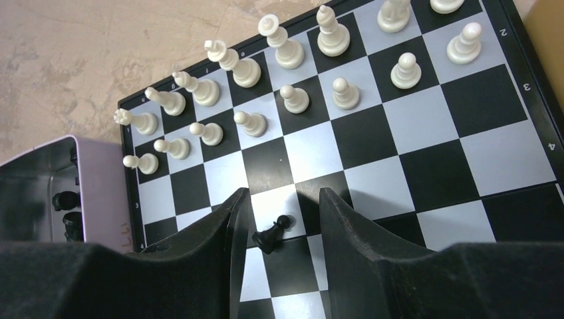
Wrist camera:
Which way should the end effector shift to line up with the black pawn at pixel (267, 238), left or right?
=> For the black pawn at pixel (267, 238), it's left.
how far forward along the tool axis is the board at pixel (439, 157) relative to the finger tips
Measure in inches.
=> Close to 0.7 in.
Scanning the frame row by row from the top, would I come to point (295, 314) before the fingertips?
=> No.
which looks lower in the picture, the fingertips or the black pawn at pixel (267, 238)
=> In the picture, the black pawn at pixel (267, 238) appears lower than the fingertips.
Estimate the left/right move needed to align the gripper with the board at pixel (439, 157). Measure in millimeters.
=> I'd say 83 mm to the right.
